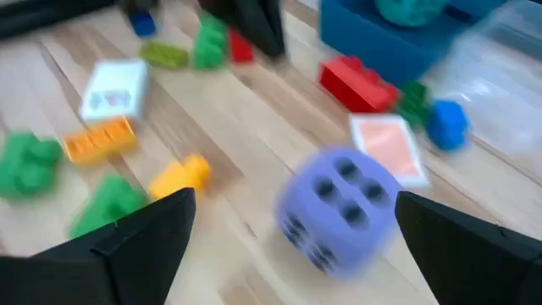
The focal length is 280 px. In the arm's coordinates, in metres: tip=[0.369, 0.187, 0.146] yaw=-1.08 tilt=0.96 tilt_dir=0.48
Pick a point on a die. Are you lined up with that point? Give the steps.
Die: at (340, 207)
Where the gripper would land if lowered straight down: (280, 278)
Offset right in the image ≈ 0.039 m
Offset up in the image ≈ 0.032 m
Image right, in the arm's axes = (cos(yaw), sin(yaw)) = (cos(-1.08), sin(-1.08)) = (0.471, -0.882)
Image up, in the arm's axes = (-sin(yaw), cos(yaw)) = (0.882, 0.471)
Move = offset right × image right + offset up × image up = 0.039 × (0.471, -0.882) + 0.032 × (0.882, 0.471) = (0.047, -0.019) m
New position = tip + move = (0.369, 0.187) + (0.047, -0.019) = (0.416, 0.168) m
Length of the move = √(0.047² + (-0.019)²) = 0.051 m
Lined up (within 0.02 m)? 0.051 ≥ 0.02, so no
